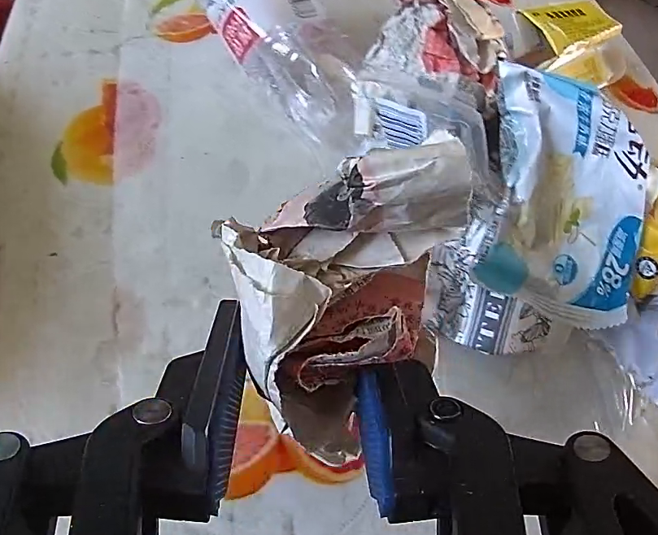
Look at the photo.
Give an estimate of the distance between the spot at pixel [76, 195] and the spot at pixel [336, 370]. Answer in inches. Around 7 in
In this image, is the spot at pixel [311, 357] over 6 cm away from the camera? Yes
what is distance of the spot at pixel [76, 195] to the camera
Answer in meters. Around 0.21 m
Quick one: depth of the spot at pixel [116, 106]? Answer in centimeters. Around 24 cm
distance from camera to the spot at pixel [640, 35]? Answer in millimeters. Around 1375 mm
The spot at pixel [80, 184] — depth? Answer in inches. Around 9 in
